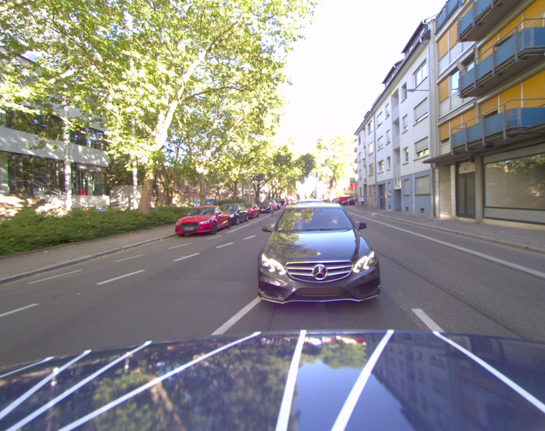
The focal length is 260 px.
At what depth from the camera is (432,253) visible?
23.7 ft

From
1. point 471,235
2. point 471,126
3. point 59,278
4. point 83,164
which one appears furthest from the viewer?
point 83,164

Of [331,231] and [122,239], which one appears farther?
[122,239]

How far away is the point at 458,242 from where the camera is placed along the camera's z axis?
8.88m

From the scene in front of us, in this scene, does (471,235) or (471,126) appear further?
(471,126)

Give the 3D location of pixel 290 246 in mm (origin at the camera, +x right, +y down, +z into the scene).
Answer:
(329, 498, 4205)

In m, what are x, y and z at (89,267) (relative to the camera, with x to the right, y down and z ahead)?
(-5.17, 1.45, 8.31)

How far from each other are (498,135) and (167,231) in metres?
16.3

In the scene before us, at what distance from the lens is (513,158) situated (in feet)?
31.4

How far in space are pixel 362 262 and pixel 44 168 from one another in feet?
119

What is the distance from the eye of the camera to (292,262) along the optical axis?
3.63m

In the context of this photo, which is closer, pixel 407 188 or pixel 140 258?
pixel 140 258

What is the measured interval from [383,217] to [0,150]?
2878 centimetres

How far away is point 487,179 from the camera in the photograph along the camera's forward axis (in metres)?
11.4

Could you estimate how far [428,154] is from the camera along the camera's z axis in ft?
56.4

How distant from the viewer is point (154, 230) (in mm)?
15468

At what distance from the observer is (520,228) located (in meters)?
9.39

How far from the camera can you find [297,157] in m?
48.6

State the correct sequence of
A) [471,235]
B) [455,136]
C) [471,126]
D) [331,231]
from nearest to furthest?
[331,231]
[471,235]
[455,136]
[471,126]

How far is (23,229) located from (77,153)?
66.7 feet

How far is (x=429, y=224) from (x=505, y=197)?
3772 millimetres

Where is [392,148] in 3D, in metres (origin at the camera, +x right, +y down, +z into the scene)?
(12.32, -6.75, 24.42)

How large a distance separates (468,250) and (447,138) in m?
10.1
